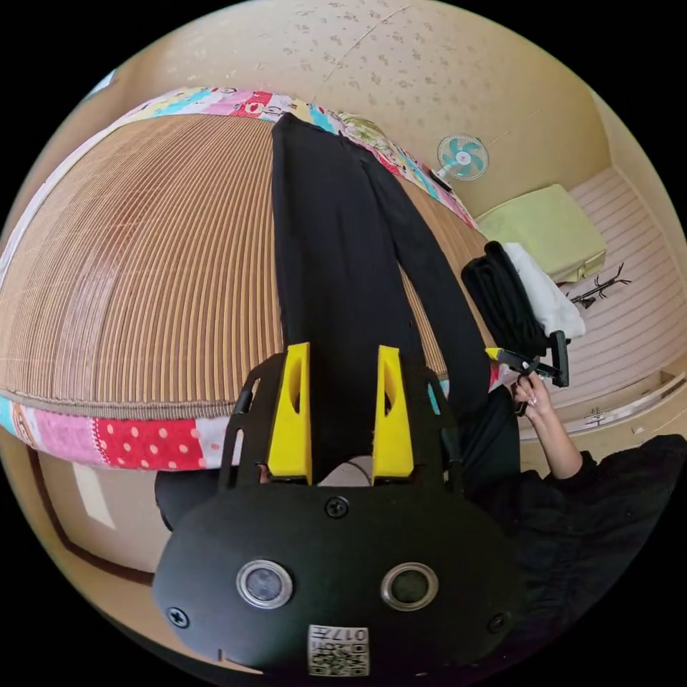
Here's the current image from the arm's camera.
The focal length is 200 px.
If I'm looking through this camera, how far away is the surface at (499,463)?
Answer: about 43.2 cm
Tell me how far it is between the surface at (499,463) and the surface at (274,278).
Answer: about 70.2 cm
I need to know which of the surface at (200,436) and the surface at (274,278) is farther from the camera.
Answer: the surface at (274,278)
What distance is the surface at (230,374) from the camera at?
Answer: about 17.4 cm
What's the distance to the surface at (448,348) from the camera position?
Answer: about 36.5 cm
Guess how far the surface at (441,323) is from the lens.
Answer: about 37.2 cm
Straight-line distance, the surface at (448,348) to the surface at (230,374)?
Answer: about 36.3 cm
